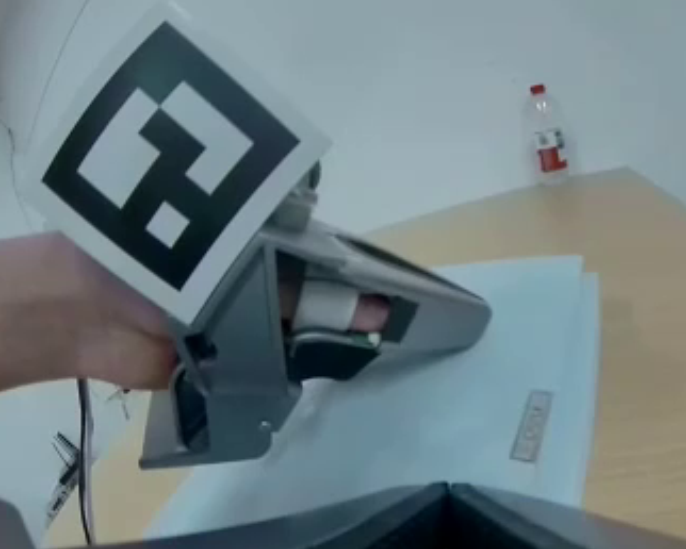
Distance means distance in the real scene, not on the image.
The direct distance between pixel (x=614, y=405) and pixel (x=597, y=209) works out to 42.0cm.
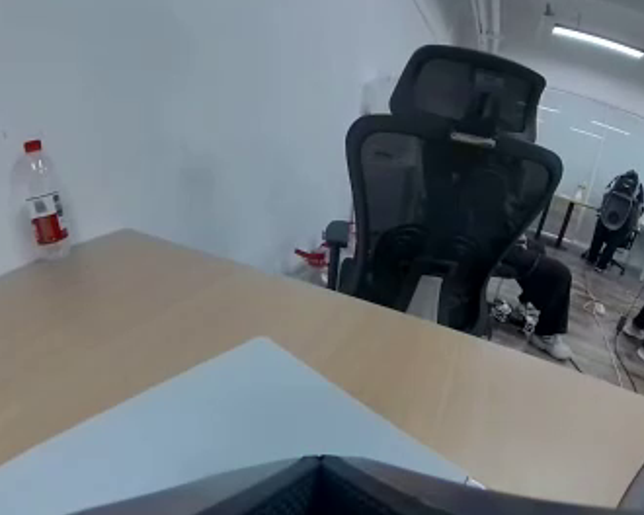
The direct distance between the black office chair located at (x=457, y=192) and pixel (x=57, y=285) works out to 83.7cm.
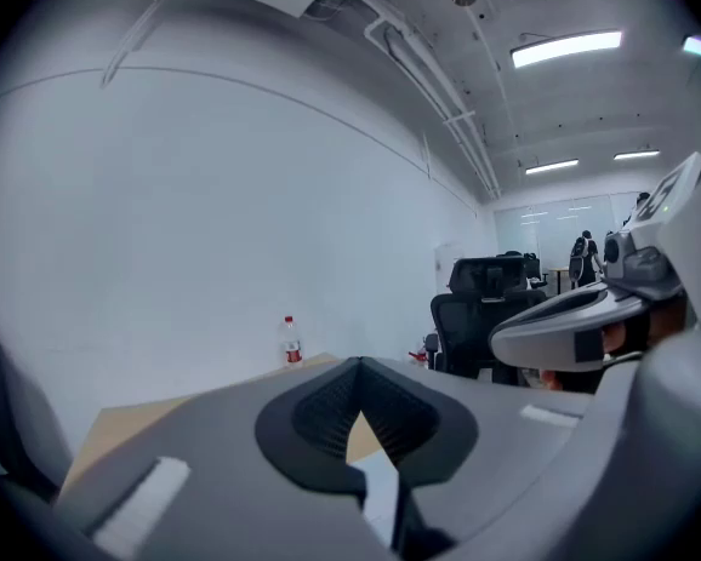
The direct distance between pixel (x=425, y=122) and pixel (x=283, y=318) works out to 295.4cm.
